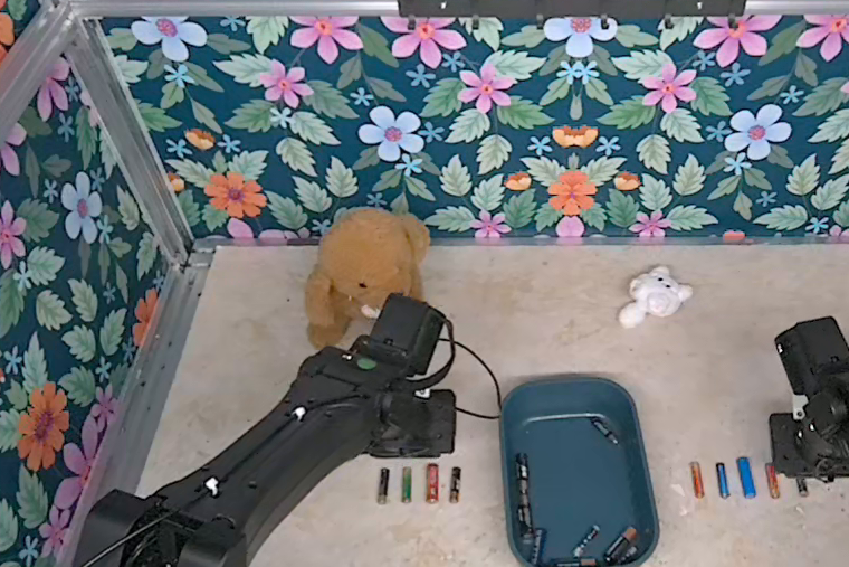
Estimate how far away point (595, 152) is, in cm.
115.2
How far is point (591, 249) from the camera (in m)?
1.242
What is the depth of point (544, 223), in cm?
124.3
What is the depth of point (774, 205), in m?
1.221
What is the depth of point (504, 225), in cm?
124.7
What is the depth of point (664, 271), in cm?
115.6
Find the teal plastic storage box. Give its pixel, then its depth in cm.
(580, 482), 97.5 cm
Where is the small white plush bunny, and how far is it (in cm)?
(654, 292), 111.9 cm
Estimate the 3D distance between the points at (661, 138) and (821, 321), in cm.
43.5
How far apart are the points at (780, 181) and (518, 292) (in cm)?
41.4
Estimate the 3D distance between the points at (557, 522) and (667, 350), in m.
0.298
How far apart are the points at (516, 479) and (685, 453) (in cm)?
21.0
